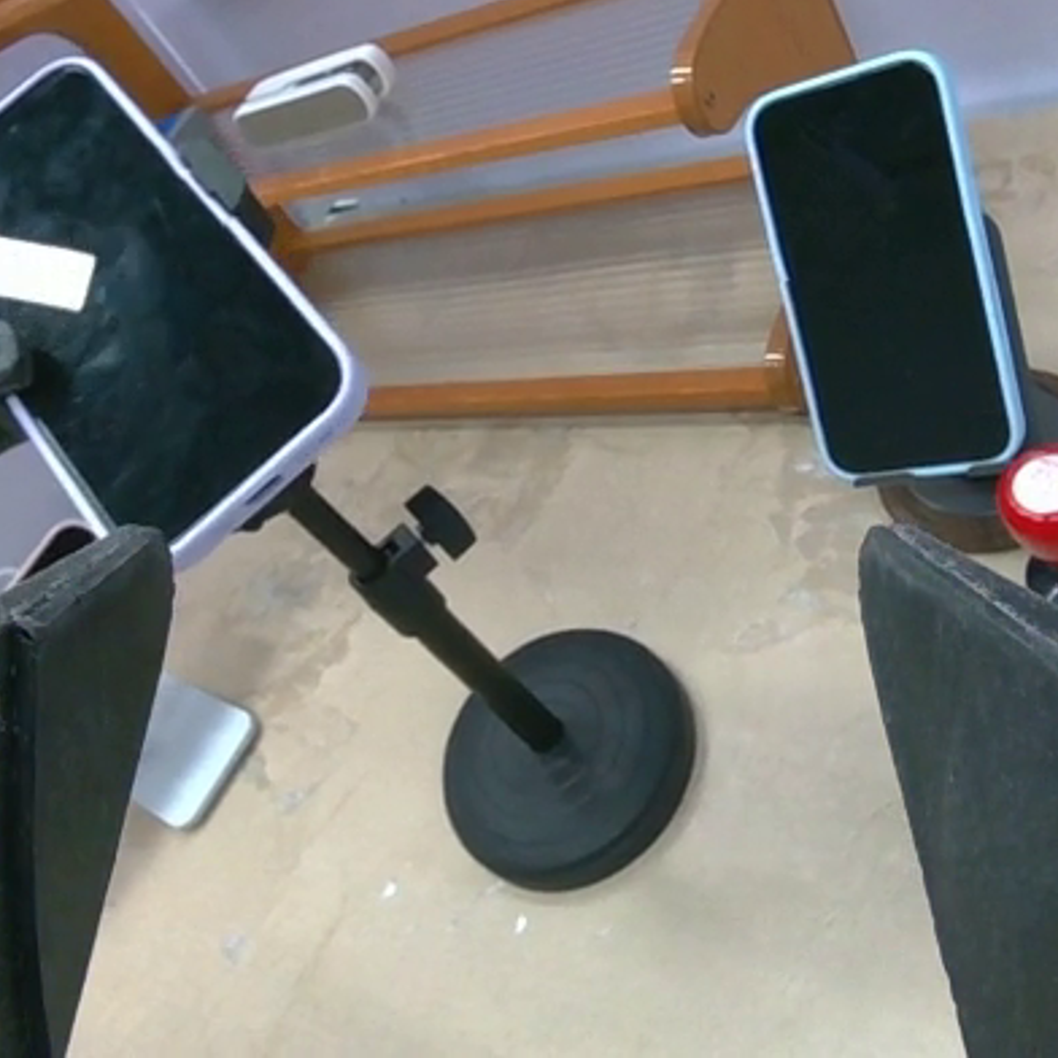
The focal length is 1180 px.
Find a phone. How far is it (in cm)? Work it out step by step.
Location: (889, 276)
Endpoints: (839, 70), (936, 474)
Apparent size = √((936 - 839)² + (474 - 70)²) = 415 px
True size ≈ 15.0 cm
Depth = focal length × true size / apparent size = 1180 × 15.0 / 415 = 42.7 cm
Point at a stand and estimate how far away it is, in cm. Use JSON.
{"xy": [573, 735], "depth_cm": 48.6}
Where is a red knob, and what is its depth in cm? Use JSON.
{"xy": [1056, 497], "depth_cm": 37.5}
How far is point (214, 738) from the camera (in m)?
0.613
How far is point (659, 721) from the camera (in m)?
0.473
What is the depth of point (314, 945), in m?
0.505
